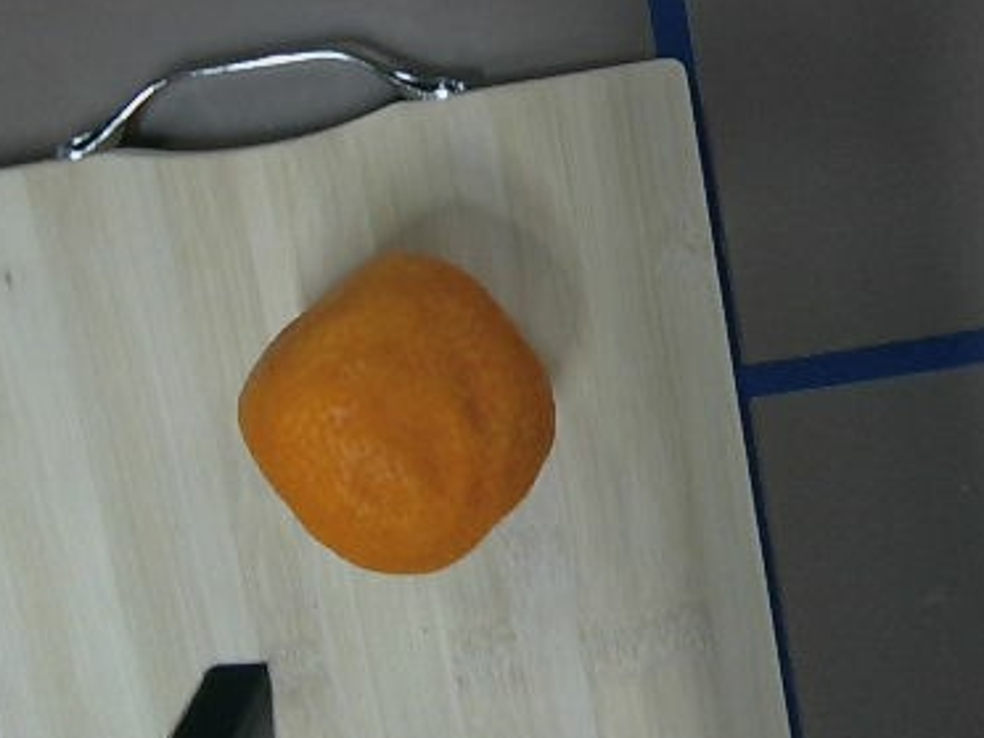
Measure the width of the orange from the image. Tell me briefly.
I'd put it at 2.6 inches.
